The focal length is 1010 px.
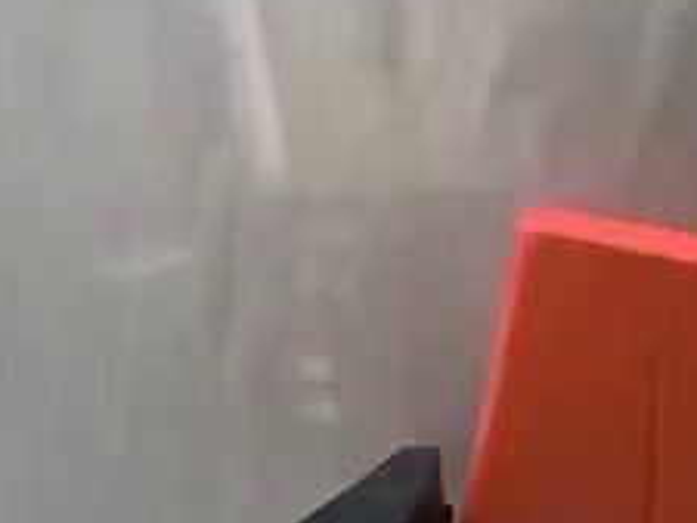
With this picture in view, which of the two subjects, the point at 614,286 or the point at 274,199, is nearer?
the point at 614,286

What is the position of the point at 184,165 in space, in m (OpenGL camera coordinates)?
(-0.017, 0.010, -0.113)

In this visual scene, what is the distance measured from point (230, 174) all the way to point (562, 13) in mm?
39

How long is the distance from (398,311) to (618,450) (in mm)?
32

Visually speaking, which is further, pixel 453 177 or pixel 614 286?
pixel 453 177

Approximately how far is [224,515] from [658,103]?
68 millimetres

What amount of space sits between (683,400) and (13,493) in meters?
0.083

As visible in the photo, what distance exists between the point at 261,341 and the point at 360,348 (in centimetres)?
1.1

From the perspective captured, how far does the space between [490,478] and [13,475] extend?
0.064 metres

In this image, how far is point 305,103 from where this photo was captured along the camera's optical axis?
0.108 meters

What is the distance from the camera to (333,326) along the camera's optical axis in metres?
0.112

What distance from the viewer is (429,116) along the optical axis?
0.345 ft

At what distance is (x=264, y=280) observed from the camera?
0.113m

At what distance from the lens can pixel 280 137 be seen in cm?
11.0

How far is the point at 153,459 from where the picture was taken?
0.121 meters

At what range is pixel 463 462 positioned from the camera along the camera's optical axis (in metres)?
0.111

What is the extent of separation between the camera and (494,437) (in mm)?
90

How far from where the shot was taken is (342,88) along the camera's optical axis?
0.352 feet

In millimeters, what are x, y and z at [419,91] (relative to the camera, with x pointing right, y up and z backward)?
(8, 17, -105)

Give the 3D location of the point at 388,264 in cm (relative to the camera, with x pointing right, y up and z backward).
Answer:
(0.5, 0.0, -10.9)
